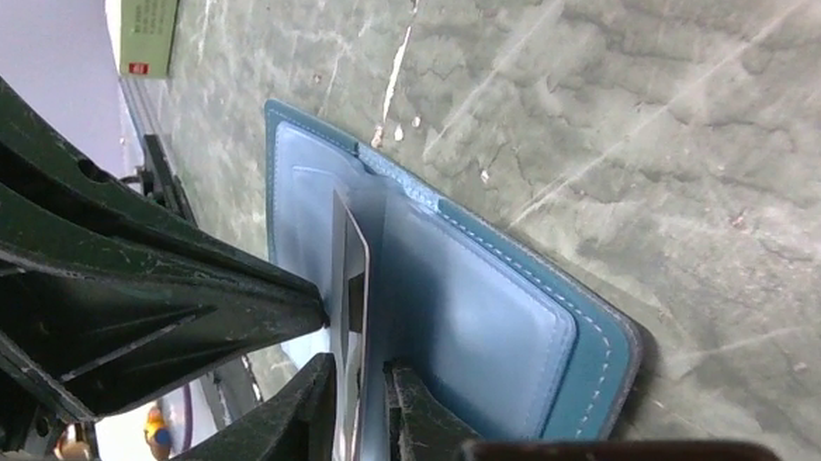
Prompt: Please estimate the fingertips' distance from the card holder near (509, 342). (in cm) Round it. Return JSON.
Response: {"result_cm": 5}

